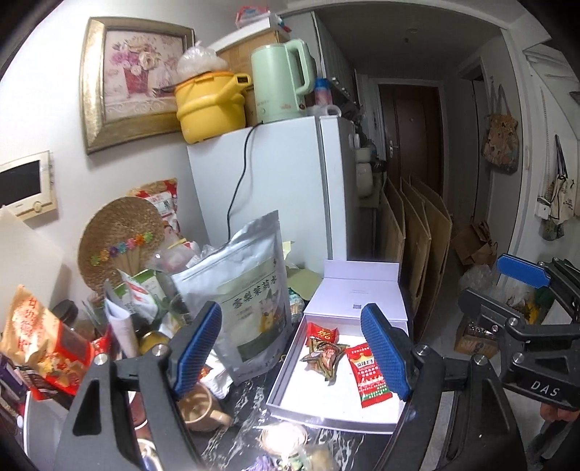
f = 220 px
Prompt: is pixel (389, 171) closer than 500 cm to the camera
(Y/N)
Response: Y

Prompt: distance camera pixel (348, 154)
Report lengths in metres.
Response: That's 0.61 m.

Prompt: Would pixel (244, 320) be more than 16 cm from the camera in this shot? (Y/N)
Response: Y

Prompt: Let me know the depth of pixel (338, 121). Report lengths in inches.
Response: Roughly 18 in from the viewpoint.

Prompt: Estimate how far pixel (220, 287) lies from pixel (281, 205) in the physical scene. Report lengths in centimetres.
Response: ~38 cm

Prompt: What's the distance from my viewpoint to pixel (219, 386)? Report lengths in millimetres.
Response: Approximately 332 mm.

